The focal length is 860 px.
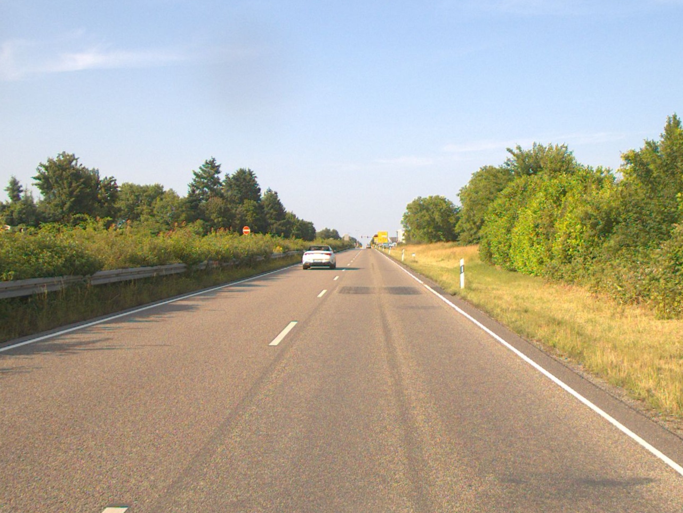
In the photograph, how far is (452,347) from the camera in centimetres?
1296

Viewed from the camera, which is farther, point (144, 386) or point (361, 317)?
point (361, 317)

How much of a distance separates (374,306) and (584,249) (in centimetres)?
1241

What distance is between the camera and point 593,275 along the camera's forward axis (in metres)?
26.3

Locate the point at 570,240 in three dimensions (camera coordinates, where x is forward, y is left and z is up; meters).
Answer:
(31.35, -8.44, 0.55)

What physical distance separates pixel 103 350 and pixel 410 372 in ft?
14.8

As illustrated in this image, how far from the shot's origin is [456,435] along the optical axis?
704 centimetres

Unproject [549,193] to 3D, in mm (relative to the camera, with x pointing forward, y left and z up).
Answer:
(35558, -8690, 2497)

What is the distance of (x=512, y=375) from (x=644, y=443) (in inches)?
143

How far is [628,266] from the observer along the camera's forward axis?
23.9 meters

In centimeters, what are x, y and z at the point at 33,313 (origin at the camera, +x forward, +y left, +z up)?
(1572, 548, -96)

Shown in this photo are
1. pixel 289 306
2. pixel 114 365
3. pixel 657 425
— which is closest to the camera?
pixel 657 425

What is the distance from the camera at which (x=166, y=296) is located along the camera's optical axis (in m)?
24.5

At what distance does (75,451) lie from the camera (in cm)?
648

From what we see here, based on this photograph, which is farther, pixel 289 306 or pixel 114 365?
pixel 289 306

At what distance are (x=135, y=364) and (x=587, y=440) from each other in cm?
623

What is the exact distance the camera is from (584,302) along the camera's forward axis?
2430 centimetres

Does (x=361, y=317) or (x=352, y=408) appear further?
(x=361, y=317)

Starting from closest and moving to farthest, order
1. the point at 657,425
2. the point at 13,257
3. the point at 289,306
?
the point at 657,425 → the point at 13,257 → the point at 289,306

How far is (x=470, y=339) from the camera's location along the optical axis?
14060 mm

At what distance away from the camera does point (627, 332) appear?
15.8 m

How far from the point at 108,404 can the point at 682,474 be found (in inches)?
202

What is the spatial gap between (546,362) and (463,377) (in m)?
1.88
